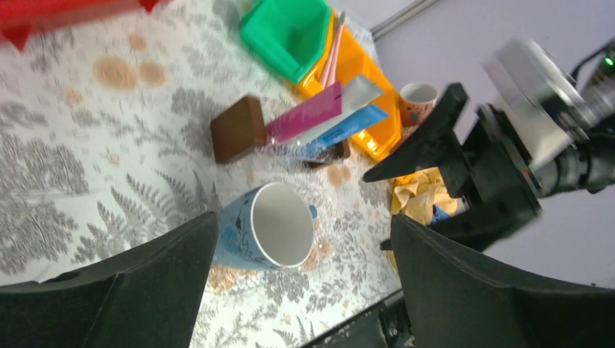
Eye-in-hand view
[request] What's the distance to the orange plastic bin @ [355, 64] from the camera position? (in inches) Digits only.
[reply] 25.0
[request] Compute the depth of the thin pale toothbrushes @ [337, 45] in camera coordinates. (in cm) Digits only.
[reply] 57.5
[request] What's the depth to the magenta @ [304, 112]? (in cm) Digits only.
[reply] 34.6
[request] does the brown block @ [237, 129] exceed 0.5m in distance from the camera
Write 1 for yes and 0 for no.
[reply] 0
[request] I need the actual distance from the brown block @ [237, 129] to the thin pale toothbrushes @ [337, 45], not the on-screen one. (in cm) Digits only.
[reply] 31.9
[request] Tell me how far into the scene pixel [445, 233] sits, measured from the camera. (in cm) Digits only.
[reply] 23.1
